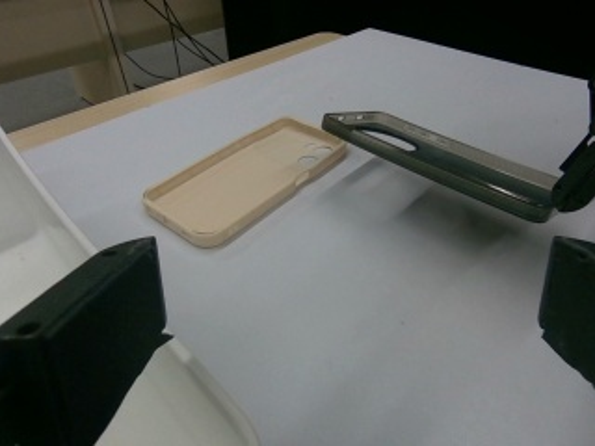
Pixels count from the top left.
Need depth of the spot at x=227, y=209 from the camera. Answer in a sentence.
It's 30.4 cm away.
Need depth of the spot at x=313, y=30 from the camera. Answer in a sentence.
It's 141.6 cm away.
Need depth of the spot at x=12, y=275 from the camera. Answer in a sentence.
It's 25.9 cm away.
